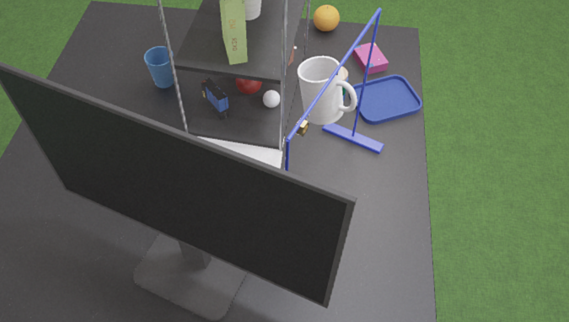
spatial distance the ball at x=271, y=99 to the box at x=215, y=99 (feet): 0.5
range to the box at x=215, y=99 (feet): 4.1
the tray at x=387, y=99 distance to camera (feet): 4.5
